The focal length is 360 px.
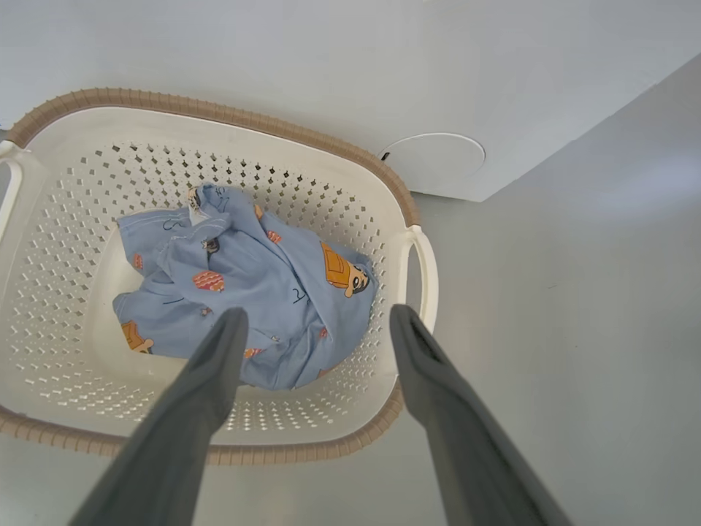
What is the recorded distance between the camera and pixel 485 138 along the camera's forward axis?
0.34 metres

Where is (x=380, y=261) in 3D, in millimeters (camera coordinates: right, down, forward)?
(26, -1, 313)

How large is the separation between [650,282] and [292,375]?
53.5 cm

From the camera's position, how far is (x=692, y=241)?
22.92 inches

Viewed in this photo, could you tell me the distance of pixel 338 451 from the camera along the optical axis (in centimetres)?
22.1

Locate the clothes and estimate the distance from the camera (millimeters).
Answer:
[270,285], 289 millimeters

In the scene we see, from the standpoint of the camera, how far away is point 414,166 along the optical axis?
0.39m

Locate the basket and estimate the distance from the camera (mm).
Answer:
(212, 111), 253 mm

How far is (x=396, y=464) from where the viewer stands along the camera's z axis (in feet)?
1.19

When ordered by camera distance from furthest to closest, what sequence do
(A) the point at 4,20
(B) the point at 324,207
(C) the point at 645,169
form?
(C) the point at 645,169 > (B) the point at 324,207 > (A) the point at 4,20

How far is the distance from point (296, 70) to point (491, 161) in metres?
0.23

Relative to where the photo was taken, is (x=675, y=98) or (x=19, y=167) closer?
(x=19, y=167)

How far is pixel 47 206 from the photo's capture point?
0.25m

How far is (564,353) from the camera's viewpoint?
1.484ft

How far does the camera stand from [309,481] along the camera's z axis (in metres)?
0.34

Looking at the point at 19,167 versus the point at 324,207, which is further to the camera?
the point at 324,207

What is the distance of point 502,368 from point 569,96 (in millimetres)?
287

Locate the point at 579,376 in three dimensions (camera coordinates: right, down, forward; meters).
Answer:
(0.277, 0.138, 0.449)
